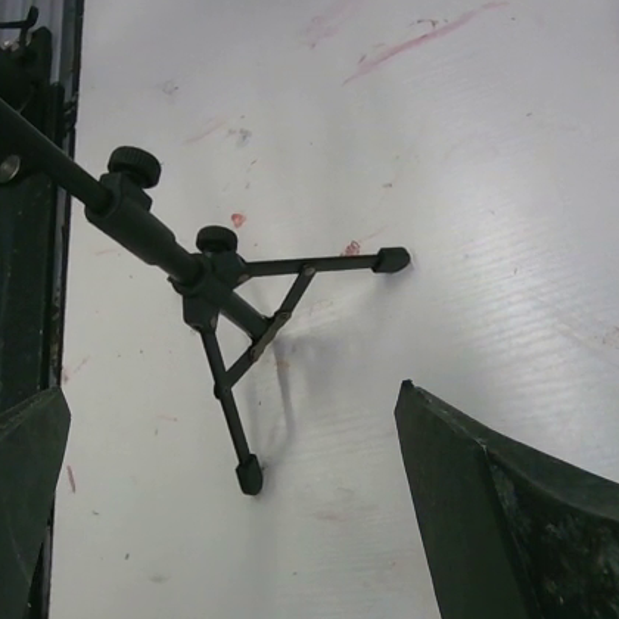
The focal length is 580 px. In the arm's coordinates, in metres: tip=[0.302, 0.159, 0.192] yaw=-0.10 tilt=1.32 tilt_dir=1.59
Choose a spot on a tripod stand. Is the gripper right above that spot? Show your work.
Tripod stand: at (207, 276)
Going straight down, the gripper lands at: (394, 493)
Error right in the image ≈ -0.056 m
Error up in the image ≈ 0.092 m
Image right, in the arm's axes = (cos(yaw), sin(yaw)) = (cos(-0.10), sin(-0.10)) = (0.995, -0.100)
Image up, in the arm's axes = (-sin(yaw), cos(yaw)) = (0.100, 0.995)
Move = error right · image right + error up · image up = -0.056 · (0.995, -0.100) + 0.092 · (0.100, 0.995) = (-0.047, 0.097) m
Target = tip + move = (0.302, 0.159) + (-0.047, 0.097) = (0.255, 0.256) m
Distance to move = √((-0.047)² + 0.097²) = 0.108 m
Lined up (within 0.02 m)? 0.108 ≥ 0.02, so no
